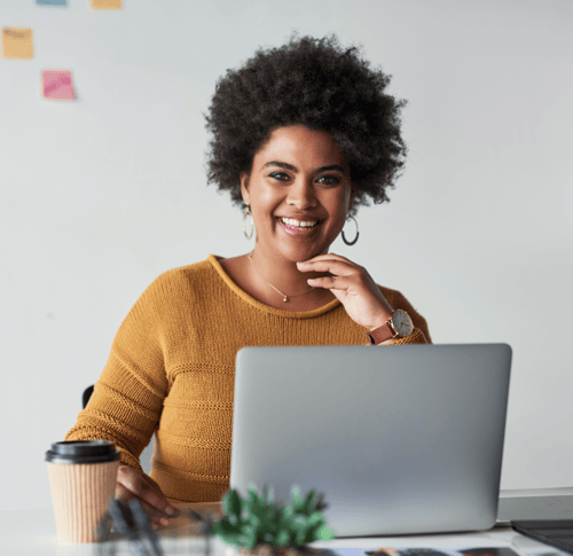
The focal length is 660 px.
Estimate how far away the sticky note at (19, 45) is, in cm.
218.8
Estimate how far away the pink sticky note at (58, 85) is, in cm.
222.5
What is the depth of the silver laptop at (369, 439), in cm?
79.8
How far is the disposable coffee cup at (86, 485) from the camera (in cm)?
82.3
